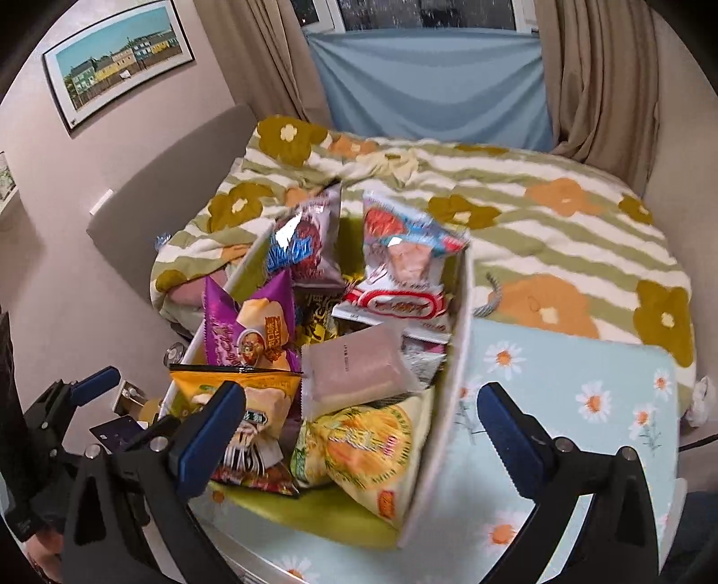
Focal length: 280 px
Camera distance of the point at (391, 169) in millimeters? Roughly is fine. Leave out the unit.

909

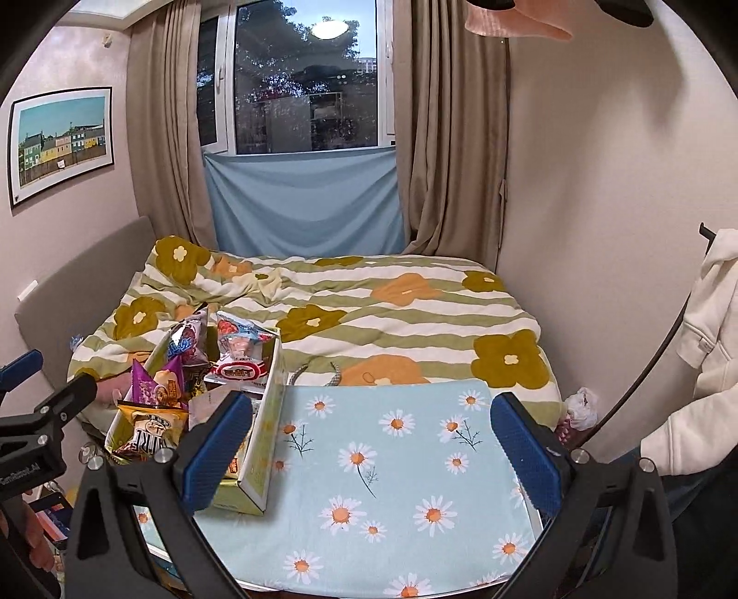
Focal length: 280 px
Camera distance of the point at (482, 309) in millimeters? Roughly is fine. Leave out the unit.

1049

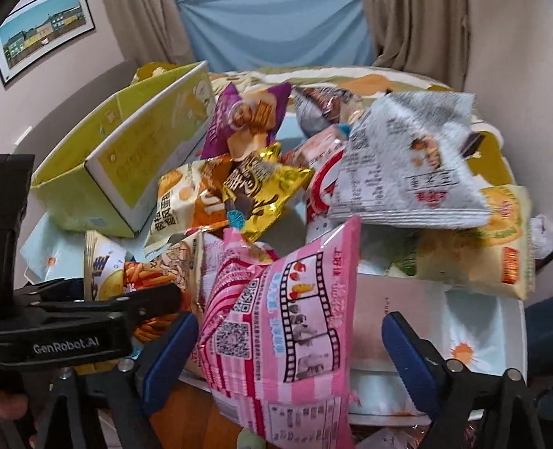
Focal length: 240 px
Camera distance of the point at (158, 114) in millimeters? Roughly is fine. Leave out the unit.

268

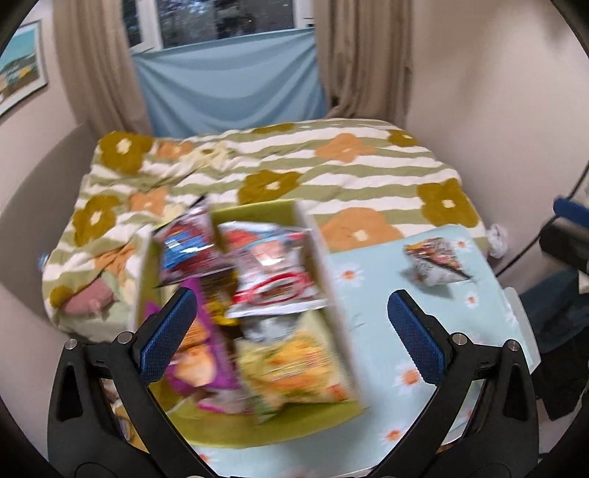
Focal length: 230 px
Camera distance of the point at (203, 257) in millimeters? Roughly is fine. Leave out the unit.

253

